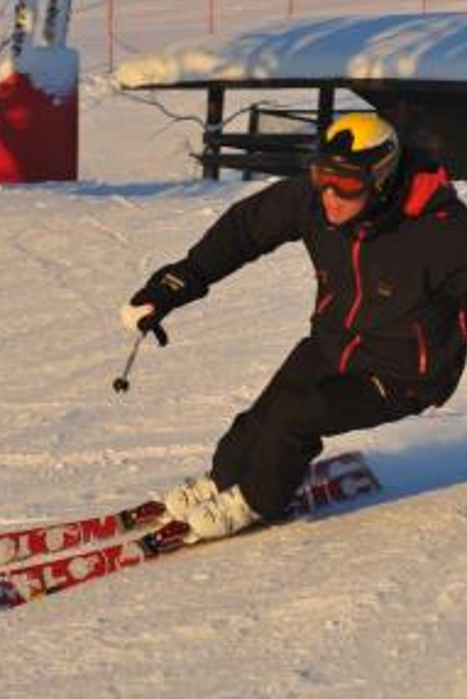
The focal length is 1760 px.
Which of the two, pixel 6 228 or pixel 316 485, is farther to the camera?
pixel 6 228

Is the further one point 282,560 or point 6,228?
point 6,228

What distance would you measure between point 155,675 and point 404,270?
1646mm

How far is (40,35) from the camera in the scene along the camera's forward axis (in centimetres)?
1736

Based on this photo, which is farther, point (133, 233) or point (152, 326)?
point (133, 233)

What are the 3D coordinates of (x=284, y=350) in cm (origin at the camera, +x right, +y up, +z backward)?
(29, -1, -980)

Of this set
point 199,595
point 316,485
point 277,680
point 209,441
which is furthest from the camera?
point 209,441

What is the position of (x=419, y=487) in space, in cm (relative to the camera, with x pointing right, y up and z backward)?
(69, -51, -653)

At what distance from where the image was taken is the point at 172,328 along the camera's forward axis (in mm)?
10579

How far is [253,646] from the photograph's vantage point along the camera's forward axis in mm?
4687

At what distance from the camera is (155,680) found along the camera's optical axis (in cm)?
446

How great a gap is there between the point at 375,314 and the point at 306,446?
0.50 m

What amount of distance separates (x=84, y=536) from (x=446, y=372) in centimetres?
132

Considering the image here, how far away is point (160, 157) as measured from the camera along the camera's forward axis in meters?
30.1

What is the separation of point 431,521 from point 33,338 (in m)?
4.79

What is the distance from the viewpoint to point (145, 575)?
5.56 meters

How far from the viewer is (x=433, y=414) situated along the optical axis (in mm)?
7954

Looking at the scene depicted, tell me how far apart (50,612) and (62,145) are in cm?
1236

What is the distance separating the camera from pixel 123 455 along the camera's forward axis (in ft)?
24.4

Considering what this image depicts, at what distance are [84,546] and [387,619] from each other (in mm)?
1387

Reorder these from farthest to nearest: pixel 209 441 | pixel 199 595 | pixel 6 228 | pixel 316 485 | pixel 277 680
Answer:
pixel 6 228
pixel 209 441
pixel 316 485
pixel 199 595
pixel 277 680

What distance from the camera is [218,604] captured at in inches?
202

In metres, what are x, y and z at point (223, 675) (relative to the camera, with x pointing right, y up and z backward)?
(-0.02, -0.81, -4.45)
